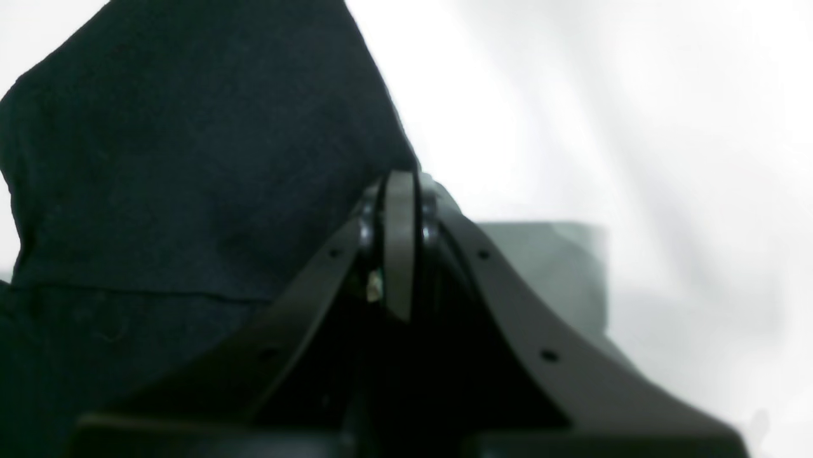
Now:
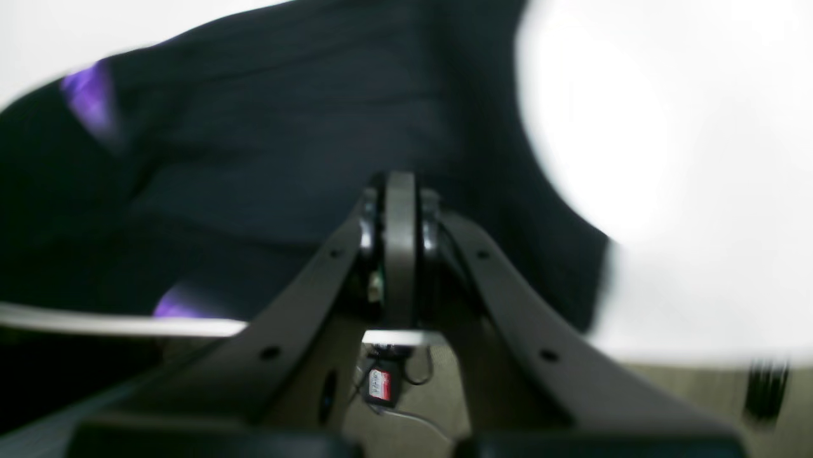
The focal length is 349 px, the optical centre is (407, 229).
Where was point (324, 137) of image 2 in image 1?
out of view
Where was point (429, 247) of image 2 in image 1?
moved
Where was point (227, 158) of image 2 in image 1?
out of view
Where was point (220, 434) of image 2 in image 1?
on the gripper
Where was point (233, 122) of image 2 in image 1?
out of view
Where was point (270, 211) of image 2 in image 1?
out of view
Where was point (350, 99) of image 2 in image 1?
out of view
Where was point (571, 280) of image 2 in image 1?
out of view
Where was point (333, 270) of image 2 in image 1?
on the gripper
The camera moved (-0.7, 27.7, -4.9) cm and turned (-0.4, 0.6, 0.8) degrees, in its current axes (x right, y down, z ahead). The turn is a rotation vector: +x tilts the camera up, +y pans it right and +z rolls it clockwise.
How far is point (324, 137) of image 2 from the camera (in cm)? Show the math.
Same point in image 1: out of view, so can't triangulate
Depth: about 19.4 cm
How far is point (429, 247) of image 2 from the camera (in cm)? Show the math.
Same point in image 1: it moved, so can't triangulate
Depth: about 9.3 cm
